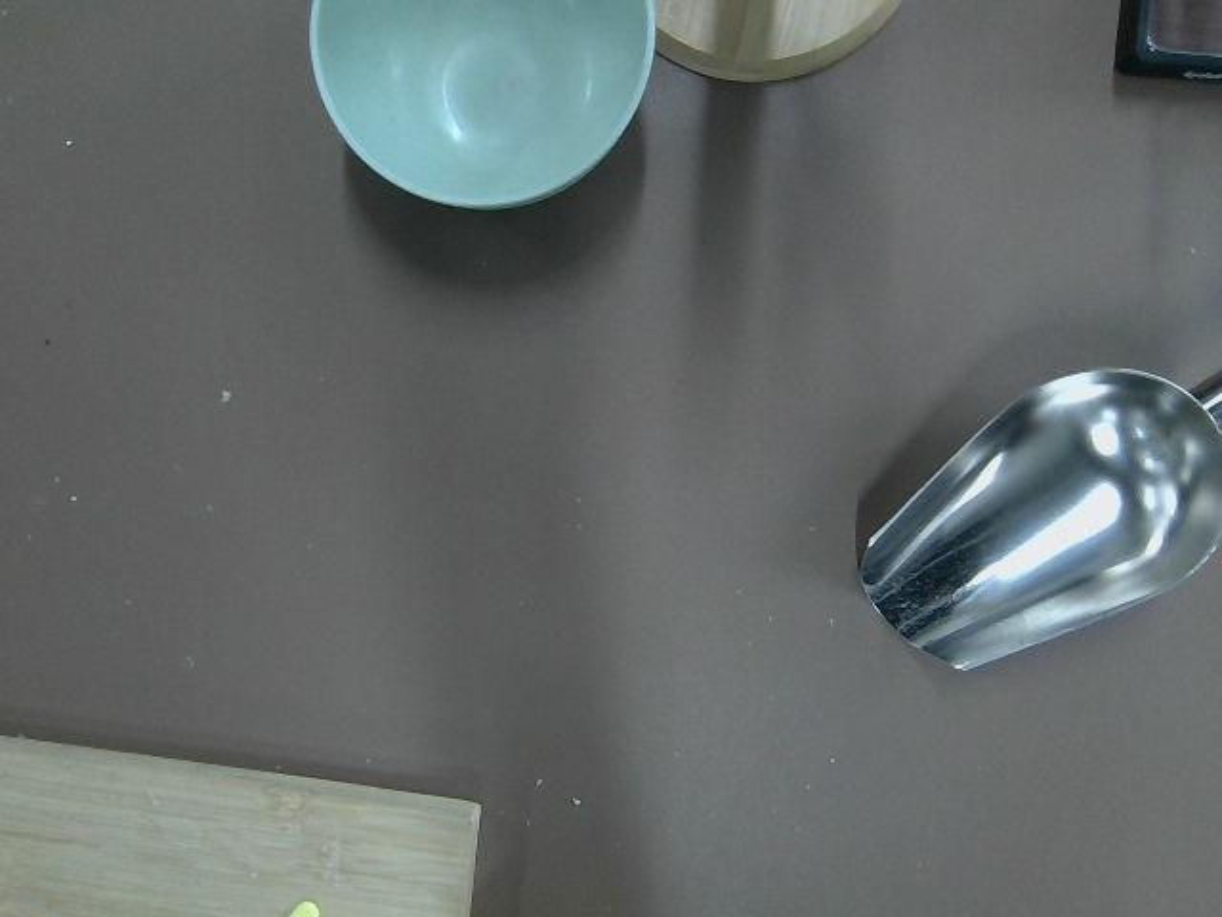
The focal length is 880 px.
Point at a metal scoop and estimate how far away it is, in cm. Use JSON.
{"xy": [1079, 505], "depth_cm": 35.7}
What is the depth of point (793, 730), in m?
0.393
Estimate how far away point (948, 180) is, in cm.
38.2
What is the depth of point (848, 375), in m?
0.387
